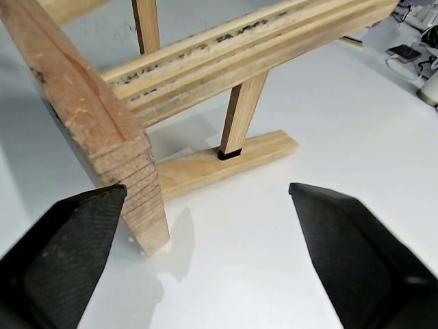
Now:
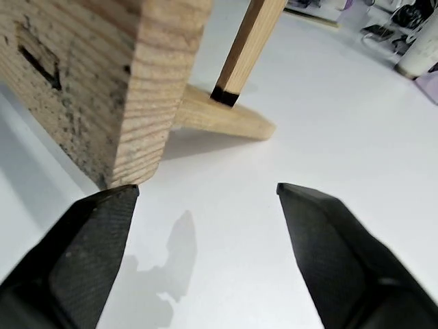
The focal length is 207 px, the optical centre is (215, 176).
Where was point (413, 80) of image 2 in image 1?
[435, 107]
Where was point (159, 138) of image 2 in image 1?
moved
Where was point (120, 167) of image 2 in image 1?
moved
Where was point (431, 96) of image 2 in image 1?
out of view
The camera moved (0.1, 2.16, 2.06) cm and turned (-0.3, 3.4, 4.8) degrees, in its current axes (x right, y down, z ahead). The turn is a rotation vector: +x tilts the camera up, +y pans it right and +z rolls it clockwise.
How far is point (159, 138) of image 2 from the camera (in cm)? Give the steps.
Match in image 1: it moved, so can't triangulate
Depth ≈ 10.1 cm
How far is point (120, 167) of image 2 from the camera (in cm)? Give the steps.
Match in image 1: it moved, so can't triangulate
Depth ≈ 9.6 cm
